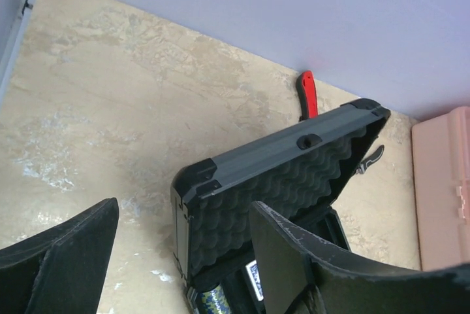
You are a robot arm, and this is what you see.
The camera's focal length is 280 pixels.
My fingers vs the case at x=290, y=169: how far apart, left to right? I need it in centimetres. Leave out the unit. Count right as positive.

12.7

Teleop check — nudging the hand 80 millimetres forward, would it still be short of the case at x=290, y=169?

Yes

